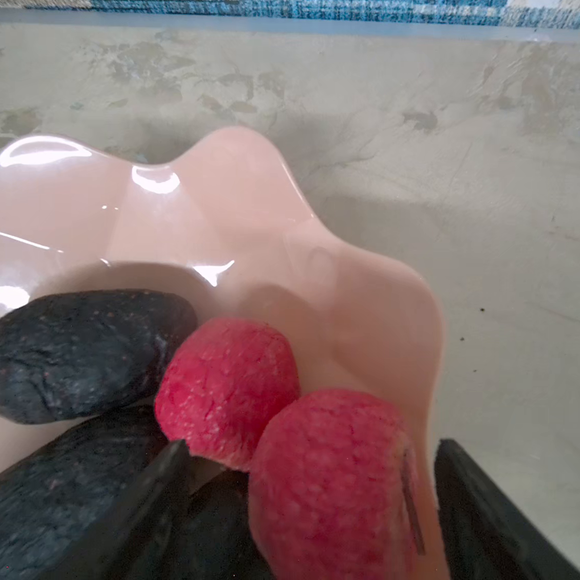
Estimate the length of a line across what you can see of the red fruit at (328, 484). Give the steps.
Physical size ≈ 4.5 cm
Endpoints: (249, 484), (415, 484)
Apparent size = 415 − 249 = 166 px
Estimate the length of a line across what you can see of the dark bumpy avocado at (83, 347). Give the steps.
Physical size ≈ 4.7 cm
Endpoints: (75, 292), (93, 414)
Apparent size = √((93 − 75)² + (414 − 292)²) = 123 px
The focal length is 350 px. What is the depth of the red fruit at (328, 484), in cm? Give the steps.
Depth = focal length × physical size ÷ apparent size = 350 × 4.5 ÷ 166 = 9.5 cm
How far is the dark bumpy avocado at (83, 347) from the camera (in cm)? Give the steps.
Depth = focal length × physical size ÷ apparent size = 350 × 4.7 ÷ 123 = 13.4 cm
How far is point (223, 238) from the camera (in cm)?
17.3
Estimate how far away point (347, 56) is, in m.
0.247
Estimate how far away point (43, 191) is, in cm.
15.7
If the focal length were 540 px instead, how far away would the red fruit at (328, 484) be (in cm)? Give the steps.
Depth = focal length × physical size ÷ apparent size = 540 × 4.5 ÷ 166 = 14.6 cm
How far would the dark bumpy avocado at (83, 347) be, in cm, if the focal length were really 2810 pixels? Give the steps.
Depth = focal length × physical size ÷ apparent size = 2810 × 4.7 ÷ 123 = 107.4 cm
